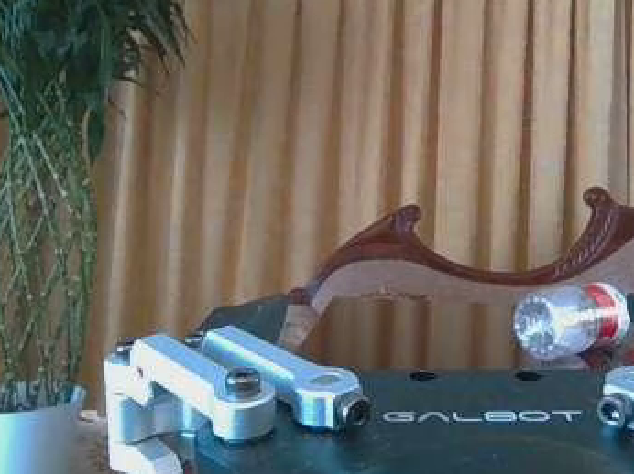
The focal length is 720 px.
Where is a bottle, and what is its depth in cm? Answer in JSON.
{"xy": [568, 319], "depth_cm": 66.1}
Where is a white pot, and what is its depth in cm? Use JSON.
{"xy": [10, 456], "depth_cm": 179.4}
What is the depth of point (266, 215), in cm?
263.7
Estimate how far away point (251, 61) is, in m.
2.654
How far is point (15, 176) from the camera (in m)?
1.899
